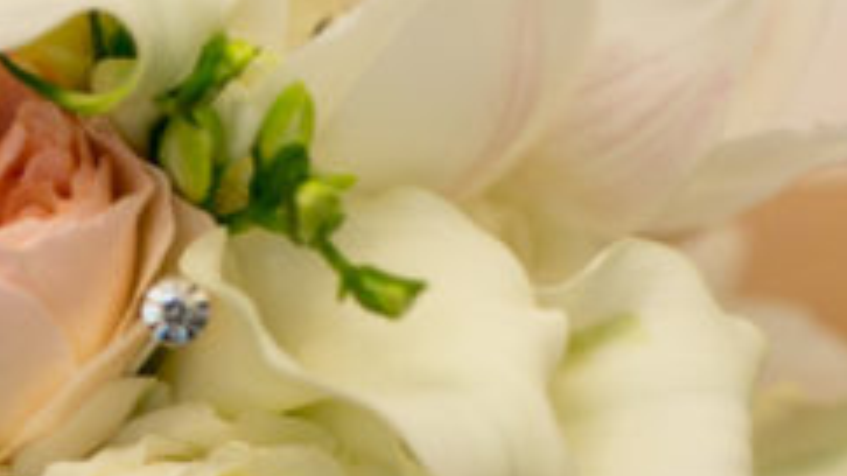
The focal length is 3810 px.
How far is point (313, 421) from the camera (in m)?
0.493
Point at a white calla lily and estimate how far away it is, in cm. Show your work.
Location: (400, 365)
Edges: (194, 250), (572, 456)
Apparent span = √((572 − 194)² + (456 − 250)²) = 430 px
Real span ≈ 5.4 cm
Depth = focal length × real span ÷ apparent span = 3810 × 5.4 ÷ 430 = 47.8 cm
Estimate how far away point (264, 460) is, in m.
0.481
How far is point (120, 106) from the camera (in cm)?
48.1
